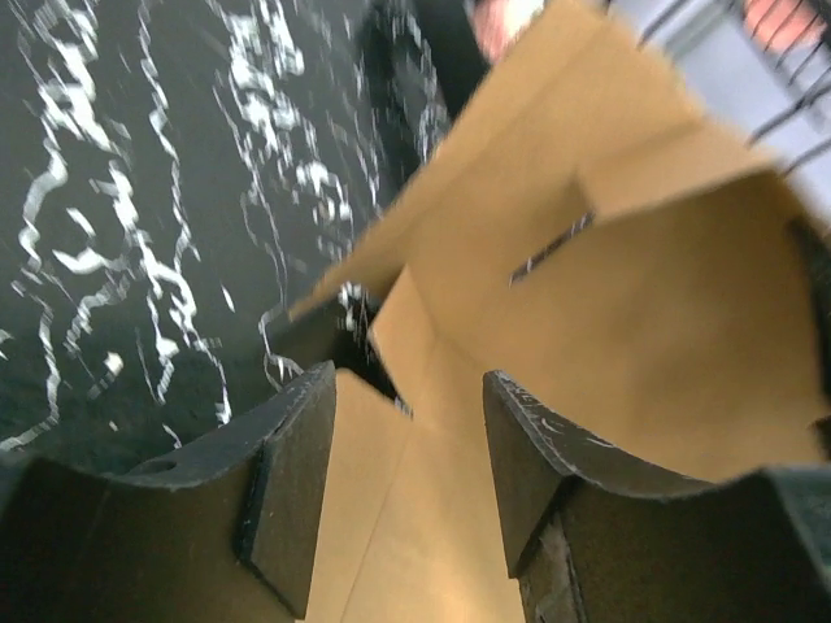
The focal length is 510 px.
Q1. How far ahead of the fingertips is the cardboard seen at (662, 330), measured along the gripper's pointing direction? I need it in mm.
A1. About 92 mm.

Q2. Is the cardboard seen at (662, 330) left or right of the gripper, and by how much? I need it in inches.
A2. Right 5.4 in.

